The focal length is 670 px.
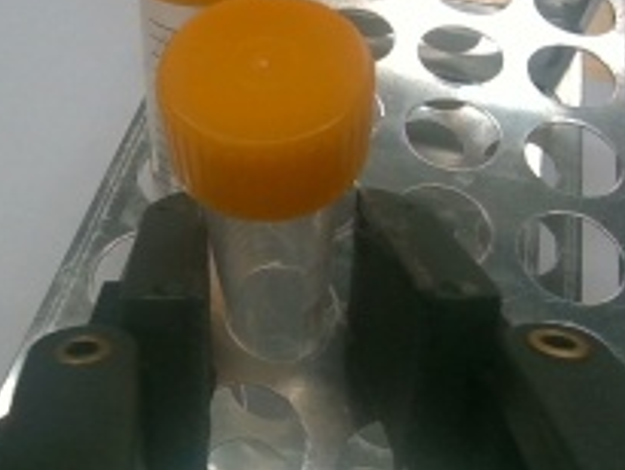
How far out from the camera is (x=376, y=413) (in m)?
0.088

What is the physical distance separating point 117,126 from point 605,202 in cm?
15.9

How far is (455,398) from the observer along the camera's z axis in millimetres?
77

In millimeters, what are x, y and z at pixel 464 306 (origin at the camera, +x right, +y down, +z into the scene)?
(16, 8, 74)

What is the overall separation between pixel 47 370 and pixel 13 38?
0.222 meters

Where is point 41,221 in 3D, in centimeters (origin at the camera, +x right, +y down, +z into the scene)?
(-8.6, -0.4, 20.2)

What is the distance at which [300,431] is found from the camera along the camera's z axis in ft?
0.292

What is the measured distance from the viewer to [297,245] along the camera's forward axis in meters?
0.075

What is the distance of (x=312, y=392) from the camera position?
0.305 ft

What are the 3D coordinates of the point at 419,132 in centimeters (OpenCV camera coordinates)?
(2.1, -2.0, 13.7)

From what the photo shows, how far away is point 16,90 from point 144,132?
13.4 centimetres

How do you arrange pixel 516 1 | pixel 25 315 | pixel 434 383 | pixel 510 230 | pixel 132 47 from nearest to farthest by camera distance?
pixel 434 383 < pixel 510 230 < pixel 516 1 < pixel 25 315 < pixel 132 47

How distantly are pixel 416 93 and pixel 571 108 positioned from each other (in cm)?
3.2

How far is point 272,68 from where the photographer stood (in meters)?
0.056

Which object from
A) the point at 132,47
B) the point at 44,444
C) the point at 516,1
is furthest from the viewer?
the point at 132,47

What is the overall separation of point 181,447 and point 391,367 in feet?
0.089

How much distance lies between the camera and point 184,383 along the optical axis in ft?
0.238

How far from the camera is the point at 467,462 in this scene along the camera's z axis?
8.0 centimetres

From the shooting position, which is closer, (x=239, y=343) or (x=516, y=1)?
(x=239, y=343)

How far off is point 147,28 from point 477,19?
0.311ft

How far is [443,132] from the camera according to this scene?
5.44 inches

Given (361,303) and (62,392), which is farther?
(361,303)

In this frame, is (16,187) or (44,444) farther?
(16,187)
